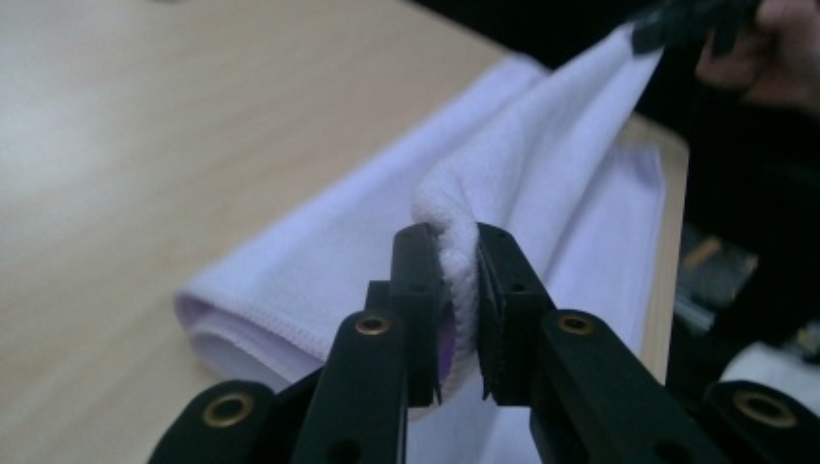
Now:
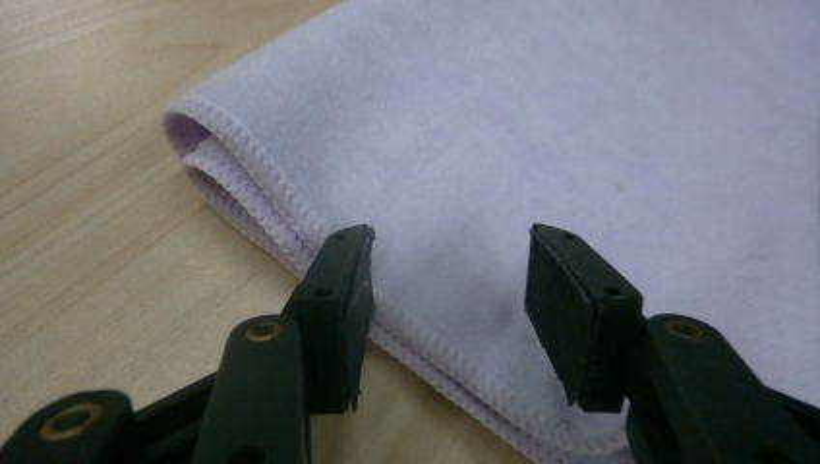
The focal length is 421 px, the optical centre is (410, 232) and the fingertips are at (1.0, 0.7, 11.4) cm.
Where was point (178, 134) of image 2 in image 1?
[184, 313]
